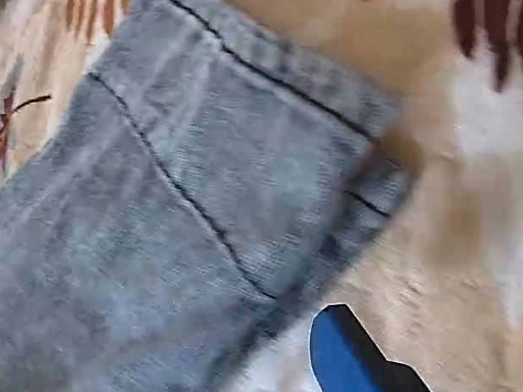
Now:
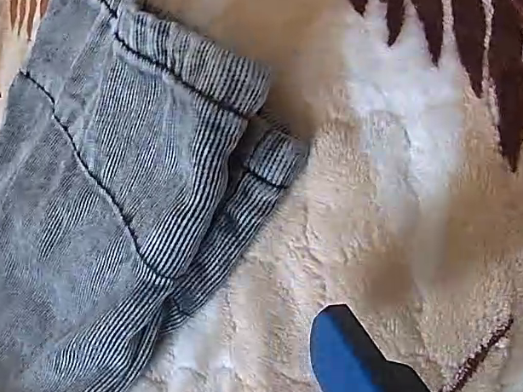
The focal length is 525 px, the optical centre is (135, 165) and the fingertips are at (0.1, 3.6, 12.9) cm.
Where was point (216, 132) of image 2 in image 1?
[346, 153]
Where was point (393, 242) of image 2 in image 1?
[489, 277]
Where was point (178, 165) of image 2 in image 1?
[292, 183]
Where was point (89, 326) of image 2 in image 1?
[164, 341]
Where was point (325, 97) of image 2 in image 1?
[433, 135]
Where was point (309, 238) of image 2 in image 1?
[408, 268]
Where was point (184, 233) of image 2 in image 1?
[298, 251]
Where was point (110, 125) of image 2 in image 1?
[204, 137]
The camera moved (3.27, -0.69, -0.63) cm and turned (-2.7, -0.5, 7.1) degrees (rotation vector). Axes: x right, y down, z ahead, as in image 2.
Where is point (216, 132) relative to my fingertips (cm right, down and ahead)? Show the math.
Match in image 1: (346, 153)
Lens distortion: too large to triangulate
Estimated depth ≈ 13.5 cm
Right of the camera = (x - centre x) · depth / focal length = (216 - 135) · 13.5 / 525 = 2.1 cm
Down from the camera = (y - centre y) · depth / focal length = (132 - 165) · 13.5 / 525 = -0.8 cm
Offset = (right, down, depth) - fingertips = (2.1, -0.8, 13.5) - (0.1, 3.6, 12.9) = (2.0, -4.4, 0.6) cm
Between the fingers? no
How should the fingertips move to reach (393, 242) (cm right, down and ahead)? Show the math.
Match in image 1: (489, 277)
Lens distortion: too large to triangulate
Estimated depth ≈ 12.1 cm
Right of the camera ≈ 6.6 cm
Down from the camera ≈ 2.0 cm
Offset = (right, down, depth) - fingertips = (6.6, 2.0, 12.1) - (0.1, 3.6, 12.9) = (6.5, -1.6, -0.8) cm
Between the fingers? no
